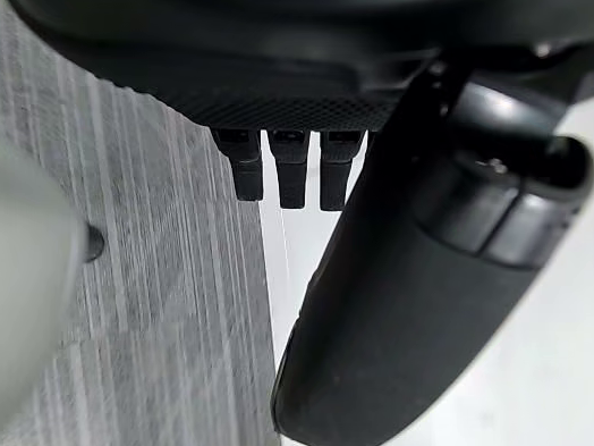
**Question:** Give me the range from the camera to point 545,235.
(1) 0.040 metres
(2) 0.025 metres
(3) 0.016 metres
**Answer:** (1) 0.040 metres

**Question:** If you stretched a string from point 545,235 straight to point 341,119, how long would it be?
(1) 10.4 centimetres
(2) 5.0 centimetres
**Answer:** (2) 5.0 centimetres

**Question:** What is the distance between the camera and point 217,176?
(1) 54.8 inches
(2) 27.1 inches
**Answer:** (2) 27.1 inches

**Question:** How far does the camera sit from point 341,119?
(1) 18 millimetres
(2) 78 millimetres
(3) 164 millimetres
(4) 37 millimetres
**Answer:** (2) 78 millimetres

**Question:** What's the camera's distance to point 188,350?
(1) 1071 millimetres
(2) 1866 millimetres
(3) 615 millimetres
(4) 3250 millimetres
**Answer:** (3) 615 millimetres

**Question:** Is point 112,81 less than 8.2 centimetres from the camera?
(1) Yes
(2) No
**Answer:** (1) Yes

